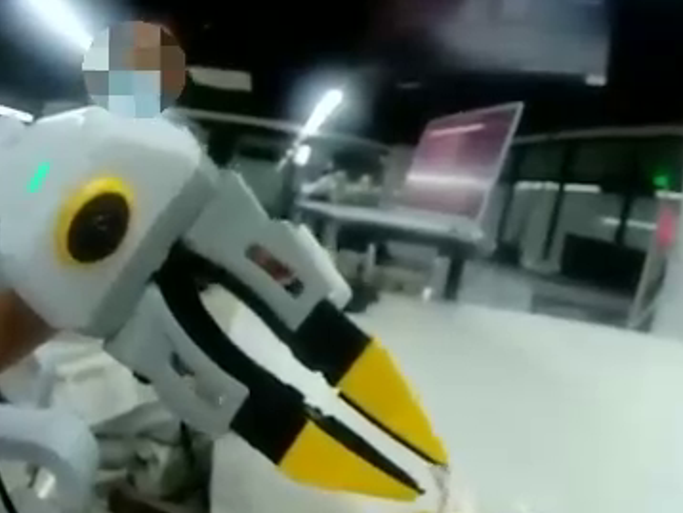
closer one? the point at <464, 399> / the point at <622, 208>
The point at <464, 399>

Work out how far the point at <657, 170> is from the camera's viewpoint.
269.2 centimetres

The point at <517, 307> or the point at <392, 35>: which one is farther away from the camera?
The point at <517, 307>

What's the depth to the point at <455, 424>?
24.6 centimetres

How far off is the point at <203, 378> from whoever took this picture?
12.1 centimetres

